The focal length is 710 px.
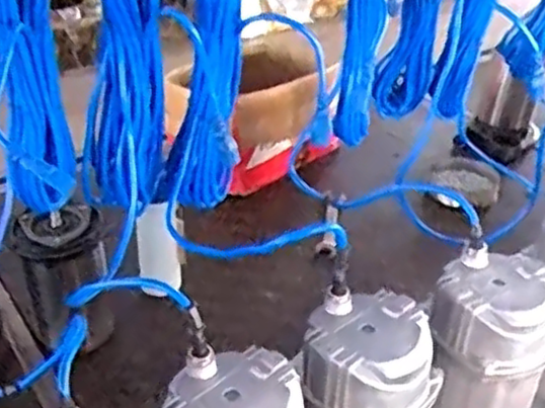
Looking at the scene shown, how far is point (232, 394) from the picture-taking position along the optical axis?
0.61 meters

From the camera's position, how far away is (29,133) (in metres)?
0.79

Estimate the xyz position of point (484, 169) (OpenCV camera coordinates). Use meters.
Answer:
(0.431, -0.070, 1.485)

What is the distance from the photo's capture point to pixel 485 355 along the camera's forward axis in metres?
0.74

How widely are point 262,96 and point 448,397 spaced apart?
0.78 m

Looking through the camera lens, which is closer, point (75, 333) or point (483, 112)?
point (75, 333)

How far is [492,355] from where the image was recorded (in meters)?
0.74

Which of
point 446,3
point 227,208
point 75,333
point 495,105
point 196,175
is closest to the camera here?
point 75,333

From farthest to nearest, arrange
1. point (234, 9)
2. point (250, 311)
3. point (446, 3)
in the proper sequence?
point (250, 311)
point (446, 3)
point (234, 9)

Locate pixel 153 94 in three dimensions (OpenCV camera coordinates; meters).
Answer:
(-0.141, -0.129, 0.838)

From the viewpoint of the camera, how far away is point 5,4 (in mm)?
690

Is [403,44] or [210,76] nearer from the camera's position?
[210,76]

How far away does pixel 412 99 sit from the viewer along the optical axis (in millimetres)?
1106

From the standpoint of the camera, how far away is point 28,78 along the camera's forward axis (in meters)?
0.73

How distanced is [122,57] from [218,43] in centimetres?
11.0

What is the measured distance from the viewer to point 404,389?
65.6cm

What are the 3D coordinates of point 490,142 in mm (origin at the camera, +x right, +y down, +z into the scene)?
(481, -136, 1613)

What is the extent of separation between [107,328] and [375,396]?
0.54 meters

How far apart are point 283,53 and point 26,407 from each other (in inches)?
40.23

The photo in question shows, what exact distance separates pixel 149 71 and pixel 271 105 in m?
0.62

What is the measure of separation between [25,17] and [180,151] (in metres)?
0.25

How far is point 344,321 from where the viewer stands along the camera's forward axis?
0.71 metres

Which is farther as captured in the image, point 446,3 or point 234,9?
point 446,3
